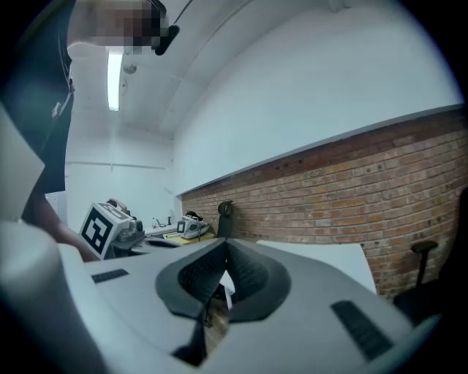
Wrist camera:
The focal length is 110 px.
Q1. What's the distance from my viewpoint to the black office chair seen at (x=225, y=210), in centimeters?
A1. 107.2 centimetres.

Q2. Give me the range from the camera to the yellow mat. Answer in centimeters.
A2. 121.3 centimetres.

